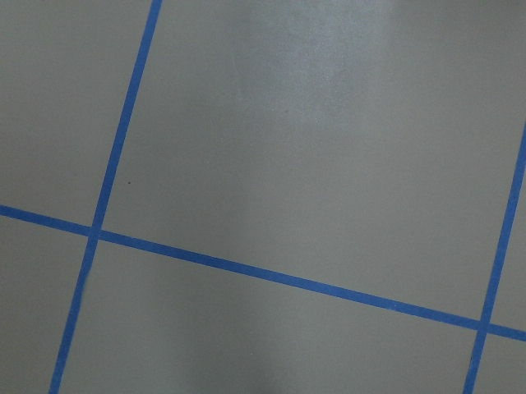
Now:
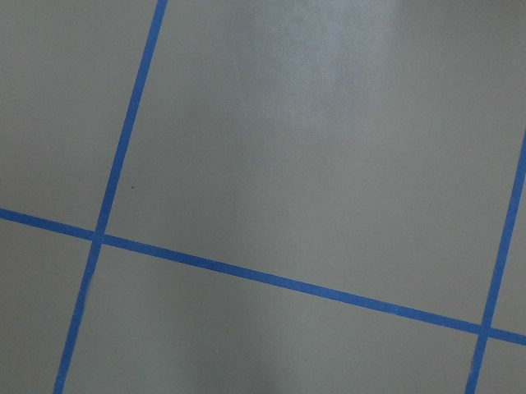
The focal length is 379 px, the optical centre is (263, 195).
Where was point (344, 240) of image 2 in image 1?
[343, 235]
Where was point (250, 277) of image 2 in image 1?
[247, 272]
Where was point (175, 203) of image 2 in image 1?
[172, 199]
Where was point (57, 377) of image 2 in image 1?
[54, 374]
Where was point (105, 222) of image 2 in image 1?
[102, 217]
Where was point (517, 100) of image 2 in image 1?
[516, 94]
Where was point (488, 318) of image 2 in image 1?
[487, 314]
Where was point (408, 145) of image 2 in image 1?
[407, 140]
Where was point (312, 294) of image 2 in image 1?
[310, 290]
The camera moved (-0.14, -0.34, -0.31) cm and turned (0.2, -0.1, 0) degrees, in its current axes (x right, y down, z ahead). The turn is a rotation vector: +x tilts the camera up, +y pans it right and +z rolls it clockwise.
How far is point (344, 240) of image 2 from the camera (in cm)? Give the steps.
In image 1: (343, 235)
Lens distortion: small
Corrected for the turn = (343, 235) rotated by (-0.2, 0.1, 0) degrees = (344, 236)
Shift in y = 236 - 240 = -4 px, too small to triangulate
Depth ≈ 38.8 cm
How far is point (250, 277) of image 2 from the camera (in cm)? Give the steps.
In image 1: (247, 272)
Lens distortion: small
Corrected for the turn = (247, 272) rotated by (-0.2, 0.1, 0) degrees = (248, 273)
Shift in y = 273 - 277 = -4 px, too small to triangulate
Depth ≈ 38.5 cm
